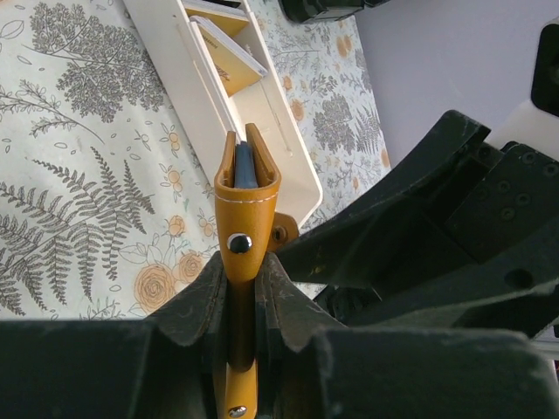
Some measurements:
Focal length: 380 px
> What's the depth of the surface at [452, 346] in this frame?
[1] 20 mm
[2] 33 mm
[2]
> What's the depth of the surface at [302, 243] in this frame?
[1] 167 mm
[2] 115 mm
[1]
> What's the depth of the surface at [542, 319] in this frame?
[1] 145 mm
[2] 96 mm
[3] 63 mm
[1]
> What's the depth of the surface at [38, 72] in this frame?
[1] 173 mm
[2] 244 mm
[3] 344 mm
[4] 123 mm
[2]
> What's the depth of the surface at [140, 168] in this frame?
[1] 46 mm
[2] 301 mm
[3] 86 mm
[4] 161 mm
[2]
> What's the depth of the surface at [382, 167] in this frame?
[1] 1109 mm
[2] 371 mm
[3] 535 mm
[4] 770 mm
[4]
